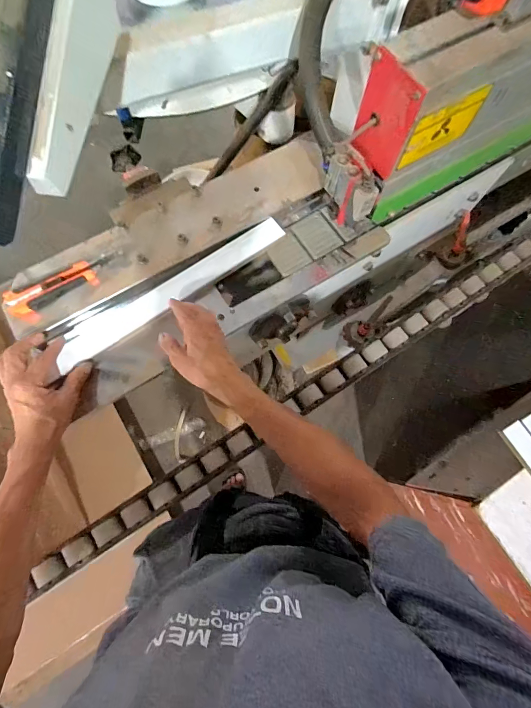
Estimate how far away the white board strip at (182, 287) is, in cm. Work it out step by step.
Opposite edges: (59, 354), (282, 229)
Real size ≈ 40.0 cm
Apparent size = √((282 - 59)² + (354 - 229)²) = 256 px
Focal length ≈ 350 px
Depth = focal length · real size / apparent size = 350 · 40.0 / 256 = 54.7 cm
